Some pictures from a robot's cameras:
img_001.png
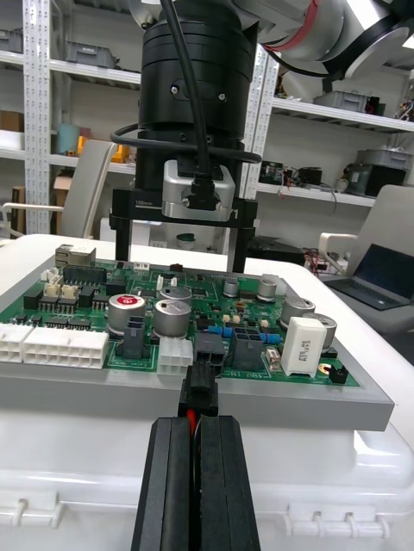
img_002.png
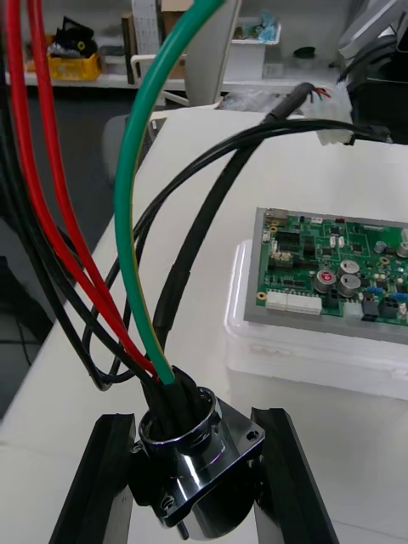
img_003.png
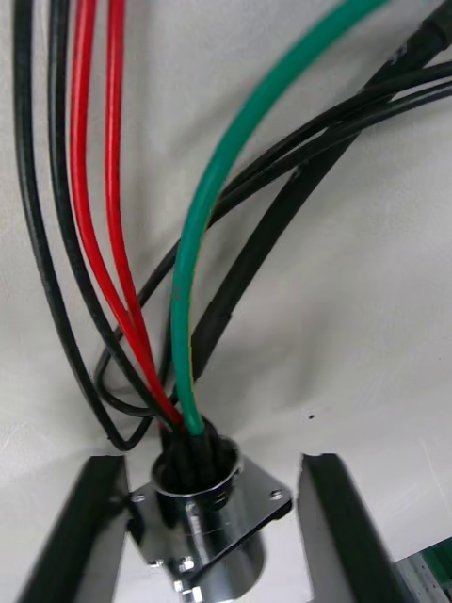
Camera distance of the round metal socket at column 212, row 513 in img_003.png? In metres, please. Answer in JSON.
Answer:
{"value_m": 0.09}
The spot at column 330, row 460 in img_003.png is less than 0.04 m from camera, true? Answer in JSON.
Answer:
{"value": false}
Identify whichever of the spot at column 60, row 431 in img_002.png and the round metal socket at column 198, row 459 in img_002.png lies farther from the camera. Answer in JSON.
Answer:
{"value": "spot at column 60, row 431 in img_002.png"}
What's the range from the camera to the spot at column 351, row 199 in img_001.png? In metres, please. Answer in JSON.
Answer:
{"value_m": 2.58}
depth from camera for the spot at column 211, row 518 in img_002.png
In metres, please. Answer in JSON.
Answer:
{"value_m": 0.08}
